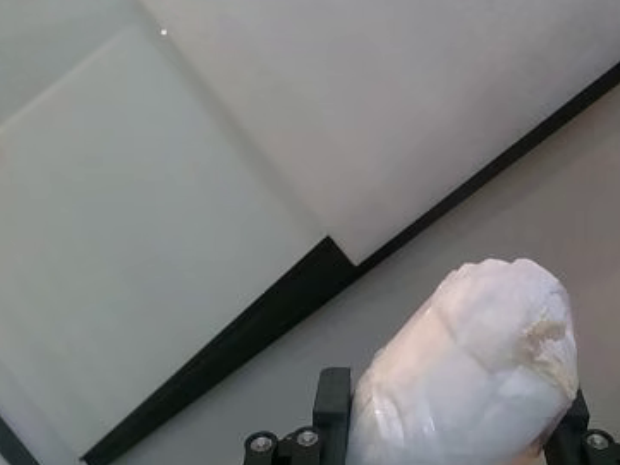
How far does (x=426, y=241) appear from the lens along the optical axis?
63.8 cm

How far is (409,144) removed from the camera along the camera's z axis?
1.867ft

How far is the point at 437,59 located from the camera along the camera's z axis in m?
0.51

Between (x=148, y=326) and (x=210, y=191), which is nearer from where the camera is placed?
(x=210, y=191)

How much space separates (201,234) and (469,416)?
2.497ft

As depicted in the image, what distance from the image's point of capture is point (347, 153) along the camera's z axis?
2.041ft

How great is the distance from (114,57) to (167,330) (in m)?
0.44

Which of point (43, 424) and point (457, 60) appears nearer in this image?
point (457, 60)

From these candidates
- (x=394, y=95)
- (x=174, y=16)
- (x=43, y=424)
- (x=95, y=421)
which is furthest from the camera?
(x=43, y=424)

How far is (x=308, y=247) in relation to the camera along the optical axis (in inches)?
29.63

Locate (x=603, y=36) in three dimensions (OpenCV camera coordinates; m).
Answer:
(0.191, -0.128, 0.417)

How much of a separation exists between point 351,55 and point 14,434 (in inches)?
75.28

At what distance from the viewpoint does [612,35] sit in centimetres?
41.3

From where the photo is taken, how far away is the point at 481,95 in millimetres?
500

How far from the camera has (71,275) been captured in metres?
1.22

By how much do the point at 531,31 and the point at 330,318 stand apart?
1.446ft

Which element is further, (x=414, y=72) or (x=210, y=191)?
(x=210, y=191)

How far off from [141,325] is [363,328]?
48.8 centimetres

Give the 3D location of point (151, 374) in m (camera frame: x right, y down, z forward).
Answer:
(-0.266, 0.243, 1.212)

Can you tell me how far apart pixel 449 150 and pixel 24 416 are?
1710 mm

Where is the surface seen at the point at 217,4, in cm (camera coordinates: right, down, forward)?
(-8.5, -21.2, 64.0)

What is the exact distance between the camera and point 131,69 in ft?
2.67

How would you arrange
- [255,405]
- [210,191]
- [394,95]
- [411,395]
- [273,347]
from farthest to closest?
[255,405] > [273,347] > [210,191] > [394,95] > [411,395]
